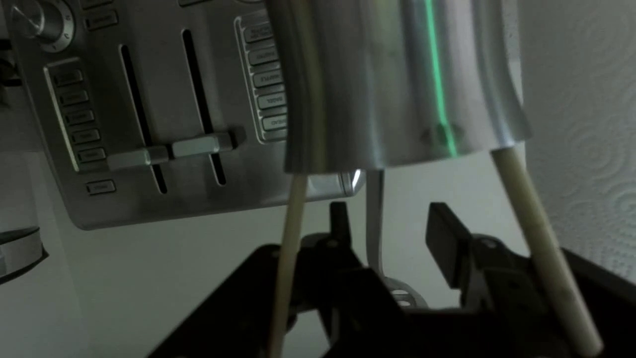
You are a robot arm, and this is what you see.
**Question:** Depth of the point at (218, 208) from the viewer? (Unit: cm)
**Answer:** About 26.3 centimetres

**Question:** Need depth of the point at (480, 218) from the camera. (Unit: cm)
**Answer:** About 51.9 centimetres

**Question:** Work out how far the point at (311, 185) is from the point at (480, 218). (Unit: cm)
**Answer:** About 36.5 centimetres

**Question:** Which is at a greater distance from the camera, the point at (164, 232) or the point at (260, 123)?
**Answer:** The point at (164, 232)

**Question:** Compute the norm of the vector from the point at (146, 204) to the point at (218, 208). (Unit: cm)
**Answer:** About 5.7 centimetres

**Question:** Give me the range from the camera to the point at (155, 184). (Unit: cm)
**Answer:** About 26.3 centimetres

